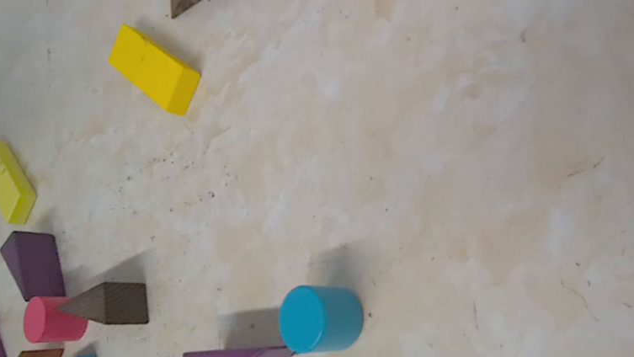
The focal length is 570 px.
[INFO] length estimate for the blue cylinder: 0.039 metres.
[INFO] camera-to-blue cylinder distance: 0.254 metres.
